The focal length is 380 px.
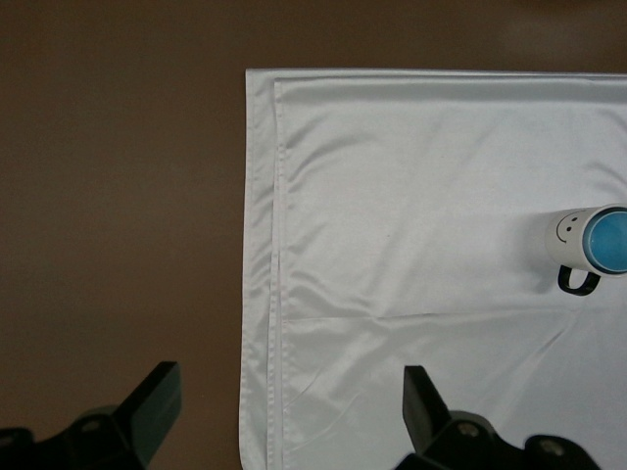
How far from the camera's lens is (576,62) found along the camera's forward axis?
0.552m

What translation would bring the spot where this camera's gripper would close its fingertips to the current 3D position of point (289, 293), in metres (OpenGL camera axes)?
(-0.030, -0.019, -0.407)

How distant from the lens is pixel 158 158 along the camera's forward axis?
0.569 meters

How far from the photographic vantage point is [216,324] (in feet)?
1.894

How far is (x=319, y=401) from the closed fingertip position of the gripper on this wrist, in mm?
452

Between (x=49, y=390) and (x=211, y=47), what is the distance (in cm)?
58.1

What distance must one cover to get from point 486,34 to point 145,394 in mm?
634

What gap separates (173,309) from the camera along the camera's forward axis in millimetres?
578

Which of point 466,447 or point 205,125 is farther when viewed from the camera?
point 205,125

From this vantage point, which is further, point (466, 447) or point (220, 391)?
point (220, 391)

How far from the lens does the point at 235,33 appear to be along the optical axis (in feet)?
1.839

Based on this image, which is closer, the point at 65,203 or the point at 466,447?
the point at 466,447

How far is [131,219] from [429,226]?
449mm

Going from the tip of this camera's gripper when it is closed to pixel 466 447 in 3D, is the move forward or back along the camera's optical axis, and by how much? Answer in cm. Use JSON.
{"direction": "back", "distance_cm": 6.8}

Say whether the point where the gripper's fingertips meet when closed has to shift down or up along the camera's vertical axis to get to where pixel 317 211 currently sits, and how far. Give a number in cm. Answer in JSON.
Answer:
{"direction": "up", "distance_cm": 10.4}

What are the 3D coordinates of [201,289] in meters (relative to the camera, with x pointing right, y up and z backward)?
(-0.175, -0.076, -0.576)

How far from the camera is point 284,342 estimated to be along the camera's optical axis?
573 mm

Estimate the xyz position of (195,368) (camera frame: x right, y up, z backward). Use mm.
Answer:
(-186, -199, -580)

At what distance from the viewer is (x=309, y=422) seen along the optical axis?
577mm

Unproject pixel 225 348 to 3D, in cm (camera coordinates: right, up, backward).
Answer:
(-13.8, -16.6, -57.8)

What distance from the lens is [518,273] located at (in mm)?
564

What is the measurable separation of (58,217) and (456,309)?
619mm

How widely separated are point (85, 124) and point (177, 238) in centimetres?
22.1

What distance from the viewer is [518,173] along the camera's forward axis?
0.559m
